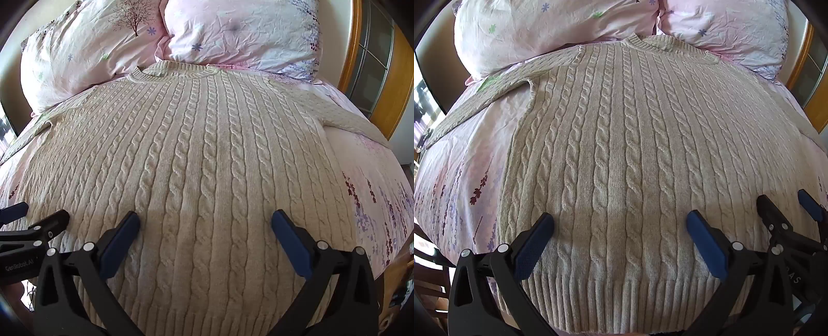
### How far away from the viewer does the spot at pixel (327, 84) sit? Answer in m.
0.373

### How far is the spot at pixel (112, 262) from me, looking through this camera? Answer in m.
0.058

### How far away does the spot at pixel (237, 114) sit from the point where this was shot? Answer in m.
0.187

